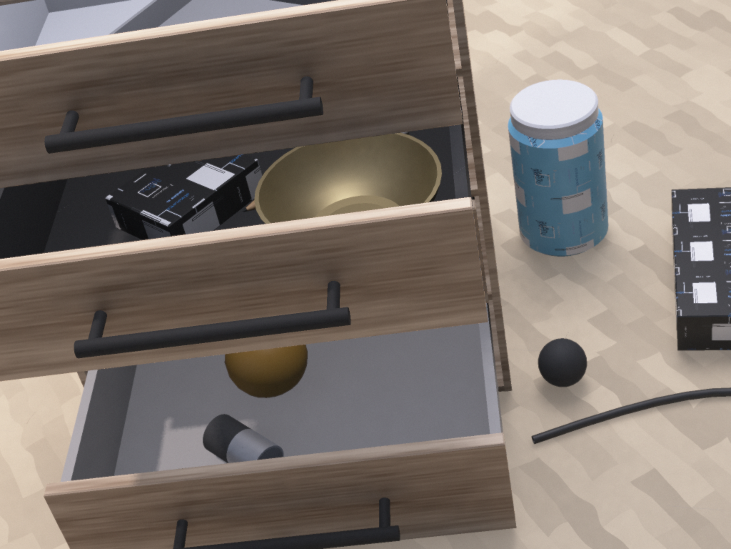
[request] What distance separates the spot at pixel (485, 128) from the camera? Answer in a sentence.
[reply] The spot at pixel (485, 128) sits about 133.3 centimeters away.
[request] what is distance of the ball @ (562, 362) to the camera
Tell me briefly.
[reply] Around 99.8 centimeters.
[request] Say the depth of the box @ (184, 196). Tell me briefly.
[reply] 89.7 centimeters or so.
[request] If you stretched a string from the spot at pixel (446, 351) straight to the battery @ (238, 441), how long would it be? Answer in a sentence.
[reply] The distance is about 20.1 centimeters.
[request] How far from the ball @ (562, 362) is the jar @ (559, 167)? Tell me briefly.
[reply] Approximately 18.3 centimeters.
